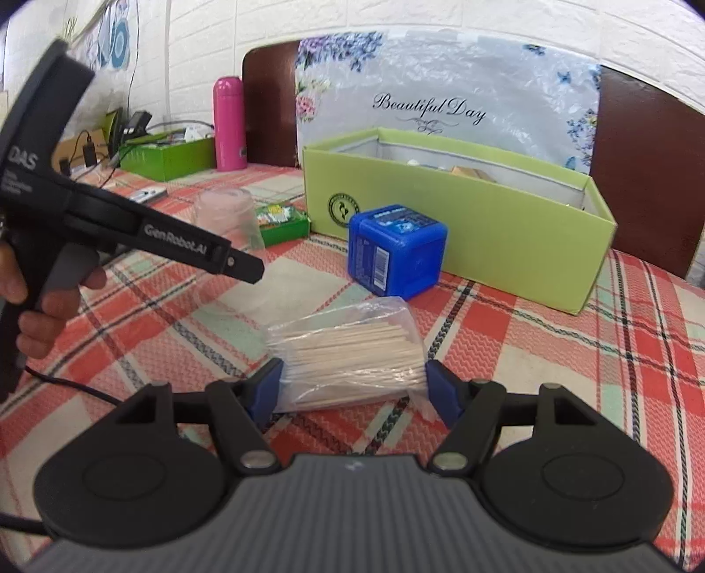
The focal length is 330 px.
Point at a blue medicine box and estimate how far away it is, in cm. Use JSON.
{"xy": [395, 245], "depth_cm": 21.3}
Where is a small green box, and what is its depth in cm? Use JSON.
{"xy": [155, 161], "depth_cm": 52.6}
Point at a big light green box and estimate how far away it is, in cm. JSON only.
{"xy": [522, 243], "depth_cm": 22.7}
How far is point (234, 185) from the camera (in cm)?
47.7
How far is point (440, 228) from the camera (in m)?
0.229
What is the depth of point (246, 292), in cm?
25.2
